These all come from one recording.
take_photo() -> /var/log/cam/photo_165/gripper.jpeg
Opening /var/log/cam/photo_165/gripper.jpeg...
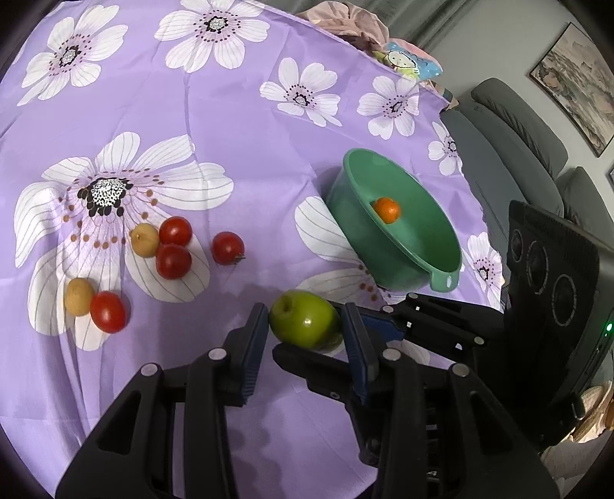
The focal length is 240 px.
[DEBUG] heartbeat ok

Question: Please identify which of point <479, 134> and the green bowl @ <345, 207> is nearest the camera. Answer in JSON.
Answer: {"answer": "green bowl @ <345, 207>"}

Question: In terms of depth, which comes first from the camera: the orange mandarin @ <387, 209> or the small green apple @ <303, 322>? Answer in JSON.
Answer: {"answer": "small green apple"}

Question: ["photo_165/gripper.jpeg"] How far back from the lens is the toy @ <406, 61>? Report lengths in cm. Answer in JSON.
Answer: {"answer_cm": 51.3}

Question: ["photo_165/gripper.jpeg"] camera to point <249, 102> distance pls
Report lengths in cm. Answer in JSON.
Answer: {"answer_cm": 38.0}

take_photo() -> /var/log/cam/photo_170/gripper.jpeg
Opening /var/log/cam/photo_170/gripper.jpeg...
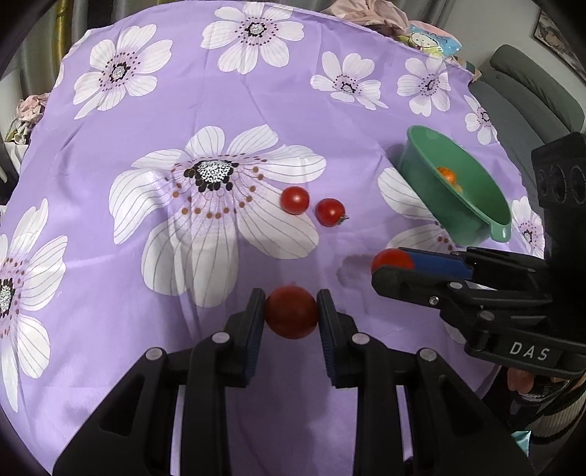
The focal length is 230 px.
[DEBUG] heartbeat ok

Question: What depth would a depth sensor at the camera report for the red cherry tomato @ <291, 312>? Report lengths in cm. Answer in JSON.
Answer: {"answer_cm": 10.5}

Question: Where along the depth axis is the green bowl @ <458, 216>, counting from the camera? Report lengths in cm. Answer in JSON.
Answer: {"answer_cm": 20.6}

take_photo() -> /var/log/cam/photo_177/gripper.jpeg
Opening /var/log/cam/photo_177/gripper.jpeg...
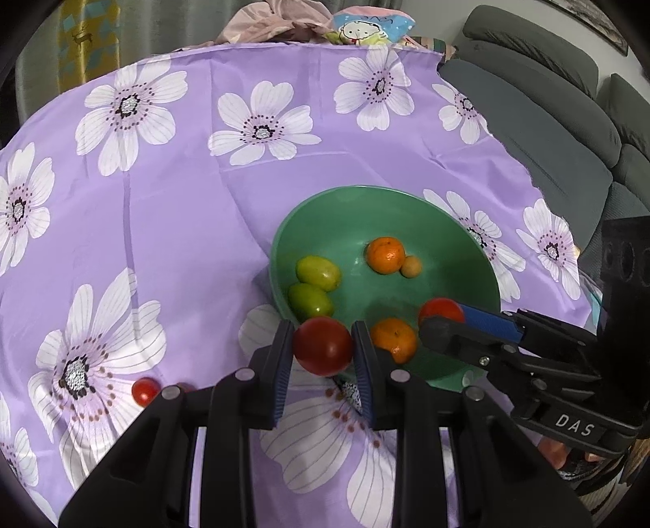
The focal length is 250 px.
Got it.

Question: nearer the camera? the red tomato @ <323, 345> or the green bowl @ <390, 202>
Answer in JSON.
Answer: {"answer": "red tomato"}

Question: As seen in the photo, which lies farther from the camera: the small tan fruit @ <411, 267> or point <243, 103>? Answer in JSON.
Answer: {"answer": "point <243, 103>"}

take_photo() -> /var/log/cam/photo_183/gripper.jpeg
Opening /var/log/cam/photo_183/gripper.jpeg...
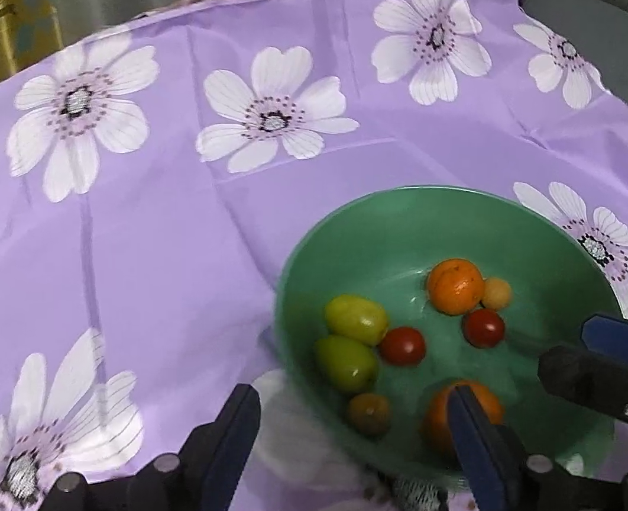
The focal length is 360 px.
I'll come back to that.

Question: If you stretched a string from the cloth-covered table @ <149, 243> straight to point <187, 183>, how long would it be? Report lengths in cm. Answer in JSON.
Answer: {"answer_cm": 10.4}

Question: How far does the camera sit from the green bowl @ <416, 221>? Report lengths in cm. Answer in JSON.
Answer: {"answer_cm": 26.4}

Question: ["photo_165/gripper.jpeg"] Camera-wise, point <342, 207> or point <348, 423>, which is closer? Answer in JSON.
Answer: {"answer": "point <348, 423>"}

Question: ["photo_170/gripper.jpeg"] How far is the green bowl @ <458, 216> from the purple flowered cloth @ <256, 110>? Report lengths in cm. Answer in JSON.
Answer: {"answer_cm": 33.1}

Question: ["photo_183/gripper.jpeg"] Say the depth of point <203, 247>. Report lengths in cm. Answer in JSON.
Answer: {"answer_cm": 32.9}

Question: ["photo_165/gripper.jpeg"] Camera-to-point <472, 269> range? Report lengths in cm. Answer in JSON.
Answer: {"answer_cm": 55.2}

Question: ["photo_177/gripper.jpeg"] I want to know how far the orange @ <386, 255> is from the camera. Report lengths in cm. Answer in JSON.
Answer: {"answer_cm": 26.0}

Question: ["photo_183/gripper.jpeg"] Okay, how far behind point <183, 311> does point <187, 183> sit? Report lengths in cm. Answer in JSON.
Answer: {"answer_cm": 14.4}

